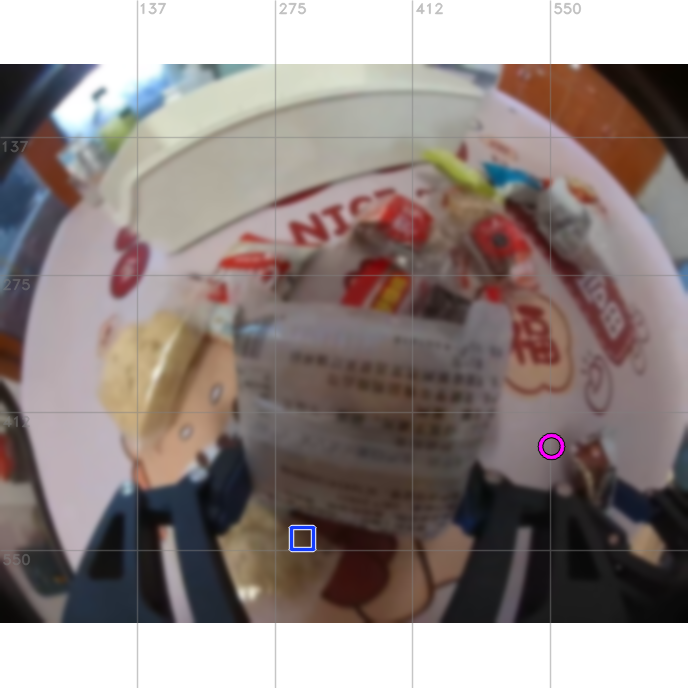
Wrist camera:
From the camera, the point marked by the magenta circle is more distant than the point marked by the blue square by 2.8 cm.
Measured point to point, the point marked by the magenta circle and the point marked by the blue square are 15.1 cm apart.
